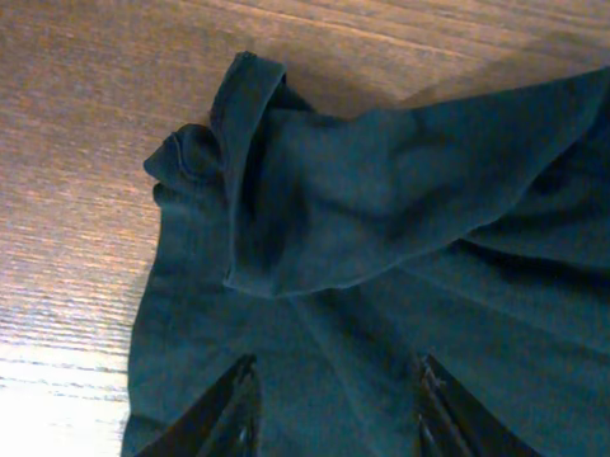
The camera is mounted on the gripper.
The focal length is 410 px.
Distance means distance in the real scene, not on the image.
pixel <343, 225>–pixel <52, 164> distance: 12 cm.
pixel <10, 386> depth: 17 cm.
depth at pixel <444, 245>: 16 cm.
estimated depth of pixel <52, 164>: 17 cm.
